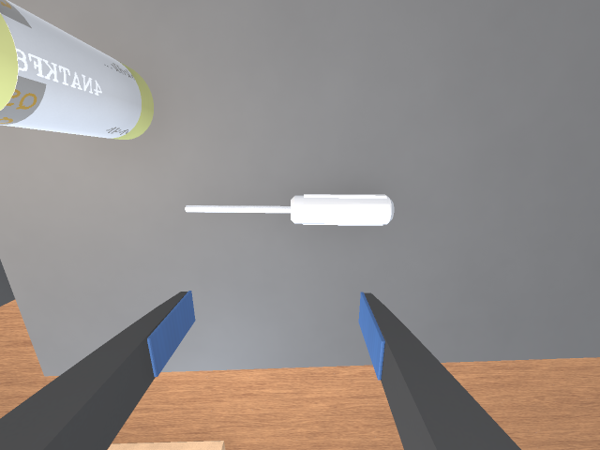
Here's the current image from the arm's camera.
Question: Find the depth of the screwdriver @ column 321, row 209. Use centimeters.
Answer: 18.3 centimeters, roughly.

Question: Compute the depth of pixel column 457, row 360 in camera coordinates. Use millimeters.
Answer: Depth: 243 millimeters.

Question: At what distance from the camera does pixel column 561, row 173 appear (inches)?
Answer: About 7.8 inches from the camera.

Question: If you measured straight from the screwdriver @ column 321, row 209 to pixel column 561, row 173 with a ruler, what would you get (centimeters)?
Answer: About 19.8 centimeters apart.

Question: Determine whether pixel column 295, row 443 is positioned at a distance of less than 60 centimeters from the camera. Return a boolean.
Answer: false

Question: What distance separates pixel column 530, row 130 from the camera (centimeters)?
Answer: 19.0 centimeters or so.

